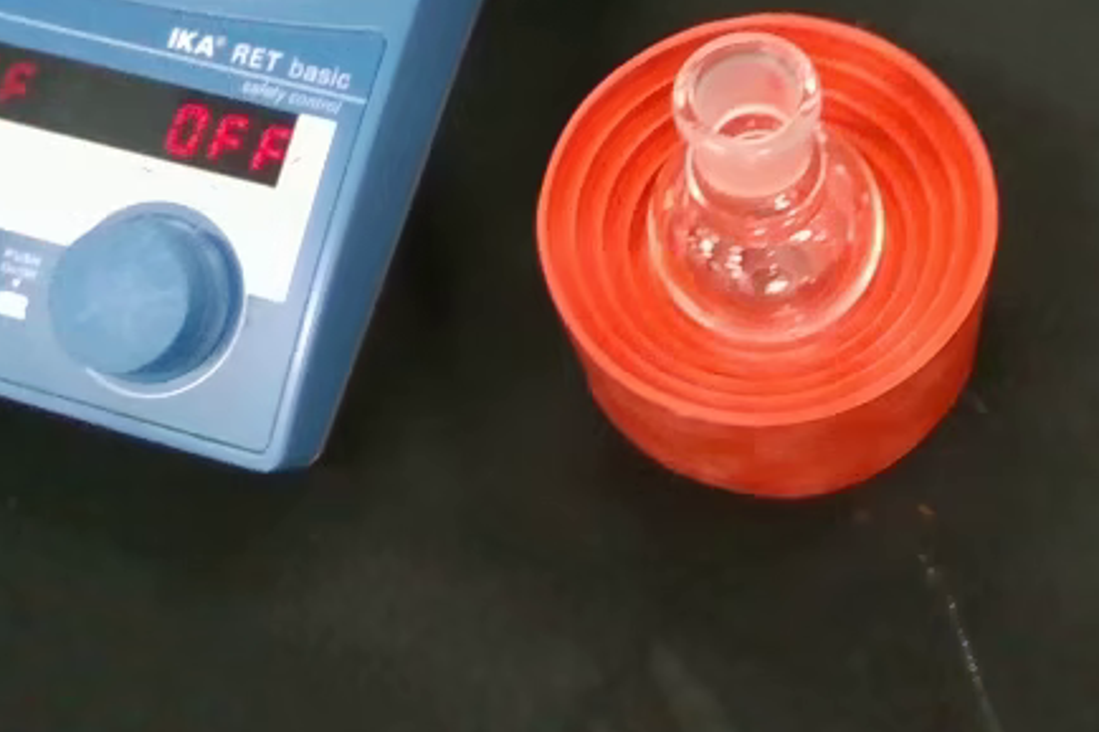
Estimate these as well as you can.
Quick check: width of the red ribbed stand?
Roughly 9.2 cm
